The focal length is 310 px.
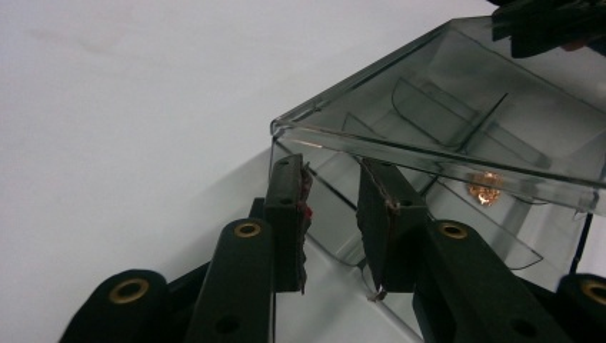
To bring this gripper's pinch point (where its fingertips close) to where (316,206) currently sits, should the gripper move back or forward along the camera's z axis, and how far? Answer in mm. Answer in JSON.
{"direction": "forward", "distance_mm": 54}

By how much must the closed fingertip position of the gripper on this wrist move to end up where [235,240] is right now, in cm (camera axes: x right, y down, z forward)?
(-2.4, 0.7, -4.7)

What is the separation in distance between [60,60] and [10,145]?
2.92 inches

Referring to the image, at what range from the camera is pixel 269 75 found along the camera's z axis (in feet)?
0.755

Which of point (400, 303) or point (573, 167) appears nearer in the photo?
point (400, 303)

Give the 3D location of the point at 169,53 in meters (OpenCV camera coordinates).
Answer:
(-0.098, -0.087, 0.226)

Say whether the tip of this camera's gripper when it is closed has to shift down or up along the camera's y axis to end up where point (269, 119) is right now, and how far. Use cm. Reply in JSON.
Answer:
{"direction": "up", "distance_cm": 4.2}

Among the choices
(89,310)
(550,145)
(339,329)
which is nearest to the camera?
(89,310)

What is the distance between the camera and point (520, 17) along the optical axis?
21.6 centimetres

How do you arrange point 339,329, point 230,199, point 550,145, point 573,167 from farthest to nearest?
point 550,145, point 573,167, point 230,199, point 339,329

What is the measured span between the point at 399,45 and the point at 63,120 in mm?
269

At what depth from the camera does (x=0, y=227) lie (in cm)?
13.5

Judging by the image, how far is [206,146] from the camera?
7.10 inches

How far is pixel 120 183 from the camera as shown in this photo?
157 mm

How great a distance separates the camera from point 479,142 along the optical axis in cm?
21.7

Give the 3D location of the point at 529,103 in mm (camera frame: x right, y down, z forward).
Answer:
(159, -48, 216)

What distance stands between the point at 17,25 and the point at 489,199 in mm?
338

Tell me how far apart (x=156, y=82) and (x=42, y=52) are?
0.259ft

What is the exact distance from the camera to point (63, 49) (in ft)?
0.688

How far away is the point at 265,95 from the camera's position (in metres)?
0.216

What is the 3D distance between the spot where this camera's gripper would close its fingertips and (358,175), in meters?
0.075

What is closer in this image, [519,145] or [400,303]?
[400,303]

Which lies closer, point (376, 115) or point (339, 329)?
point (339, 329)

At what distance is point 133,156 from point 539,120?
0.869ft

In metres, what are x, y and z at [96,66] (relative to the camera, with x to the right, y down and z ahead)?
(-0.138, -0.070, 0.205)

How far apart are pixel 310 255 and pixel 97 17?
0.244 metres

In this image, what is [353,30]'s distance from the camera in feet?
0.957
